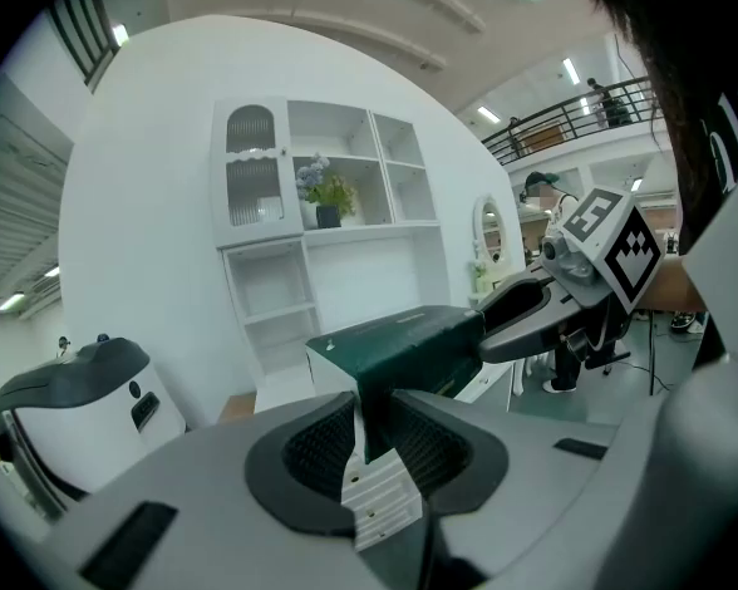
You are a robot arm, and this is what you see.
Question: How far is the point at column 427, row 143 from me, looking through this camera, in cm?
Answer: Approx. 126.5 centimetres.

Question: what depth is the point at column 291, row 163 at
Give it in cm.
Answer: Approx. 60.4 centimetres.

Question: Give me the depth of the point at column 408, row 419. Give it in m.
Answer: Approx. 0.090 metres.

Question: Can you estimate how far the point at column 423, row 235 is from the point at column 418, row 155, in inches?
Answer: Approx. 18.4 inches.

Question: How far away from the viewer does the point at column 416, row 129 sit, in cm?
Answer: Approx. 89.0 centimetres.

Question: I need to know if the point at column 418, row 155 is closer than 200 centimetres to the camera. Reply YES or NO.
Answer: YES.

